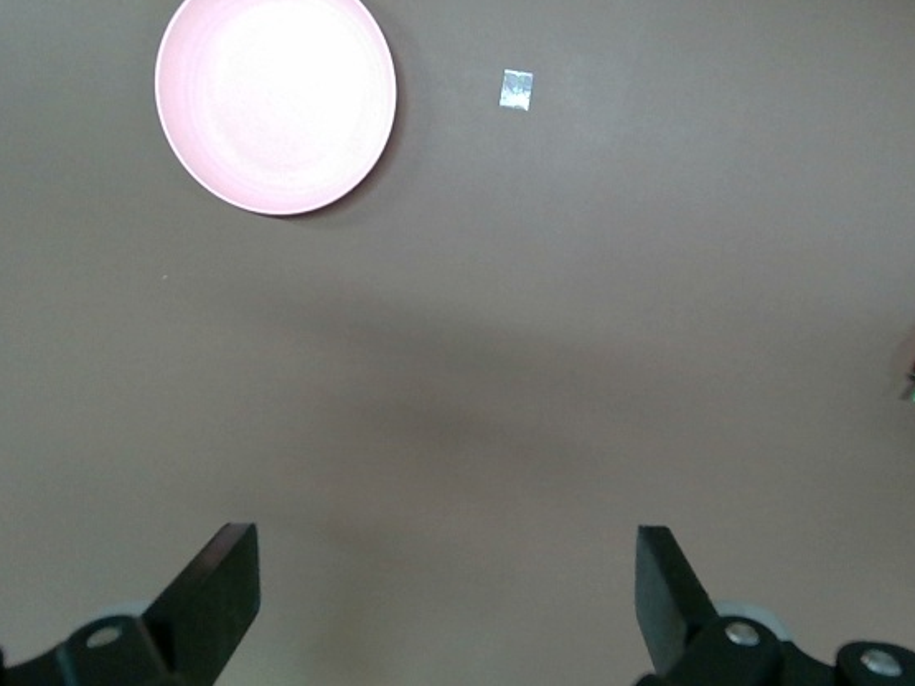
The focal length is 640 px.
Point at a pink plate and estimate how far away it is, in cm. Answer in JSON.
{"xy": [276, 88], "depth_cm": 53.2}
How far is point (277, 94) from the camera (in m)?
0.533
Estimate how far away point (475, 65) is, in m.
0.527
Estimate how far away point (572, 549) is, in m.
0.586
